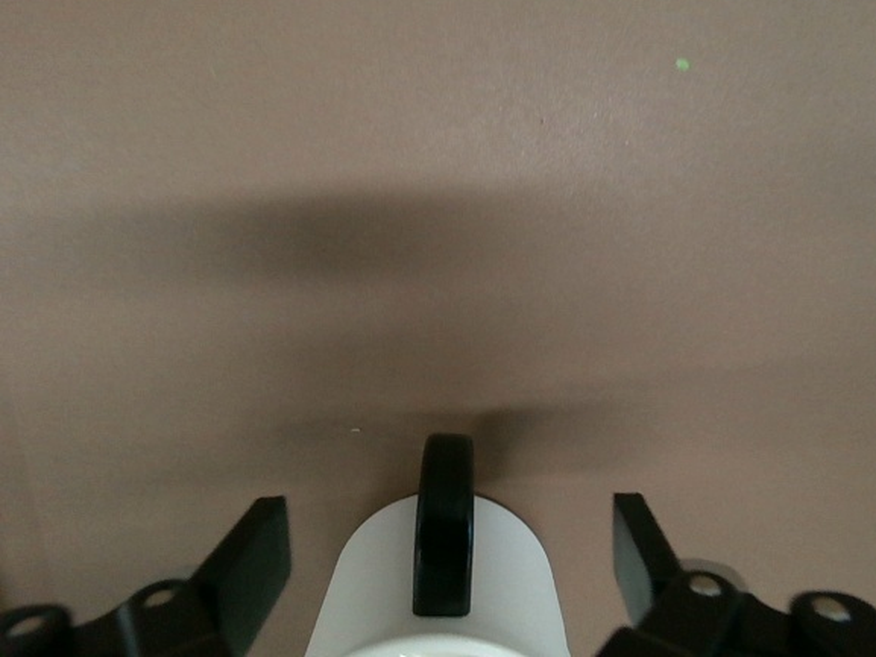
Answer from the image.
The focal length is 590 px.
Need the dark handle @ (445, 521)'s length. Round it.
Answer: 5 cm
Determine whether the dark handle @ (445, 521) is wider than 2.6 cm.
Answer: No
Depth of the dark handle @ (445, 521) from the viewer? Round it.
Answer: 17 cm
